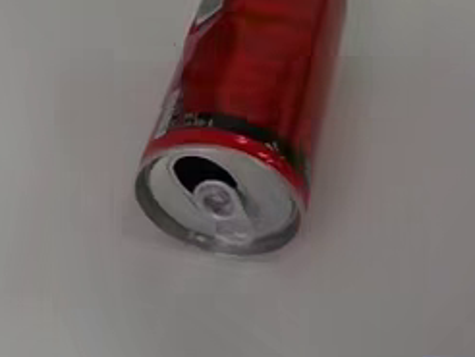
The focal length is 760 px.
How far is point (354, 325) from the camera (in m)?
0.224
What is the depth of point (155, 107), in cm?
29.5
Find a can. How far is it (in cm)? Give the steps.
Pixel: (246, 76)
Edge pixels: (172, 77), (322, 115)
Size in pixels = √((322 − 172)² + (115 − 77)²) = 155 px
Physical size ≈ 4.8 cm
Depth = focal length × physical size / size in pixels = 760 × 4.8 / 155 = 23.5 cm
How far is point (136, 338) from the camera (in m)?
0.232
